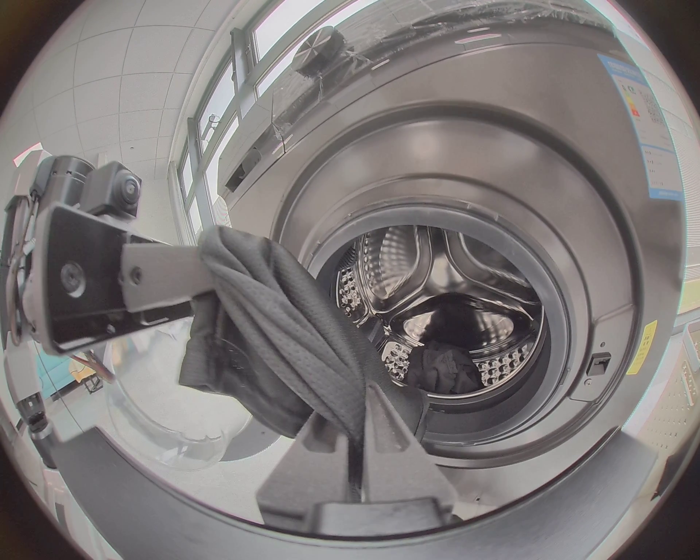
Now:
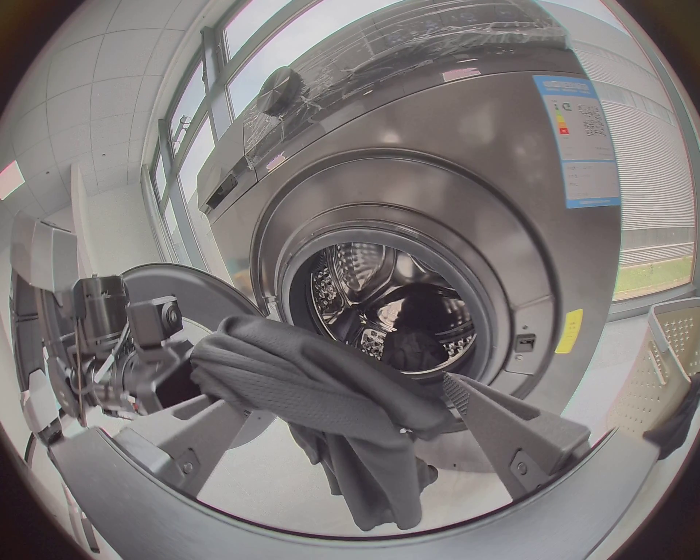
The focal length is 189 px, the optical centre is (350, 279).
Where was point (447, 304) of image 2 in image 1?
[479, 319]
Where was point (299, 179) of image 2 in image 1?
[336, 146]
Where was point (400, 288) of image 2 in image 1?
[431, 298]
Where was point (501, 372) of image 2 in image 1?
[565, 399]
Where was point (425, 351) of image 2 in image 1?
[461, 372]
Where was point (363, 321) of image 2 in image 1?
[387, 332]
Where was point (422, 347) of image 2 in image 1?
[458, 367]
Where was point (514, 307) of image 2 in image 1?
[596, 318]
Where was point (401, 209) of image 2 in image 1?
[472, 180]
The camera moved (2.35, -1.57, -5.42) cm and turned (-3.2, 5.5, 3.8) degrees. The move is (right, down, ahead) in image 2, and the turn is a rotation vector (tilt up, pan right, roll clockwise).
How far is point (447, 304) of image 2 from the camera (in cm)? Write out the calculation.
Same point in image 1: (479, 319)
Lens distortion: too large to triangulate
Depth by eye ≈ 50.7 cm
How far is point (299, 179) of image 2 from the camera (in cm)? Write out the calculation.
Same point in image 1: (336, 146)
Lens distortion: too large to triangulate
Depth by eye ≈ 19.8 cm
